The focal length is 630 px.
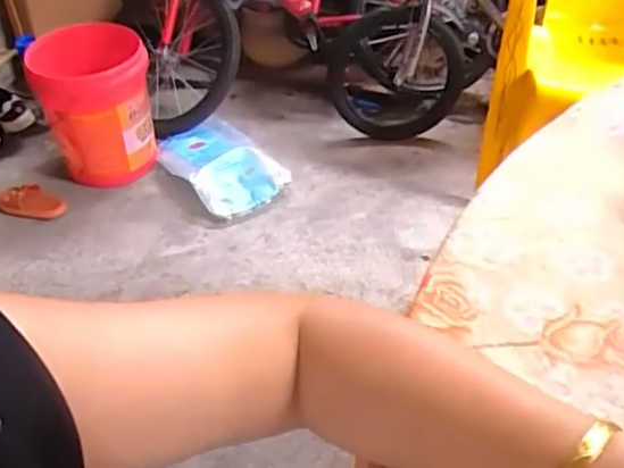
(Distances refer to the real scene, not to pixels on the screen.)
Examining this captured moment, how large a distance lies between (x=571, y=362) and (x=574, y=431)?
4.75 inches

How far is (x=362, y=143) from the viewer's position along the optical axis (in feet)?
5.98

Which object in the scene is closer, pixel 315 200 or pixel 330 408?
pixel 330 408

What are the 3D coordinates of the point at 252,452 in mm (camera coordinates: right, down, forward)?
(-107, 393, 1136)

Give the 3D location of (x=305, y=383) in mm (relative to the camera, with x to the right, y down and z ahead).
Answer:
(-4, 78, 330)

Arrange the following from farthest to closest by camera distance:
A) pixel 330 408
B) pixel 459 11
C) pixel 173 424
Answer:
pixel 459 11
pixel 330 408
pixel 173 424

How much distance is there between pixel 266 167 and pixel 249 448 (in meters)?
0.72

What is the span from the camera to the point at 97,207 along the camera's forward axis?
1.65 meters

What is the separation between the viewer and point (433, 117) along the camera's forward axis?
183.7 cm

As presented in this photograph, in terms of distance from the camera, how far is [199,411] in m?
0.29

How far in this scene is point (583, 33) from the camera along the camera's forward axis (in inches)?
62.17

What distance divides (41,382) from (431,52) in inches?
74.19

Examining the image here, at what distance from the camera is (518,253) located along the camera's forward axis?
44.6 centimetres

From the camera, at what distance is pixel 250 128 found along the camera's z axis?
1844 millimetres

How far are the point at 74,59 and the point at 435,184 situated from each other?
3.168ft

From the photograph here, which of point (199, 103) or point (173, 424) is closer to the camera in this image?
point (173, 424)

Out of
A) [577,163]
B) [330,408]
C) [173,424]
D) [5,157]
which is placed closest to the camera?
[173,424]

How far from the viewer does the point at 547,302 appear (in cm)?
41.4

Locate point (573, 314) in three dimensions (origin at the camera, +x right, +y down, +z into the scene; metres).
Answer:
(0.165, 0.051, 0.407)

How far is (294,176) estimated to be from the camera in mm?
1723

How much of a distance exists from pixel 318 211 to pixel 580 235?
46.75 inches

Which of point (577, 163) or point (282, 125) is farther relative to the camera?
point (282, 125)

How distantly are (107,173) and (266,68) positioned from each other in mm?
652
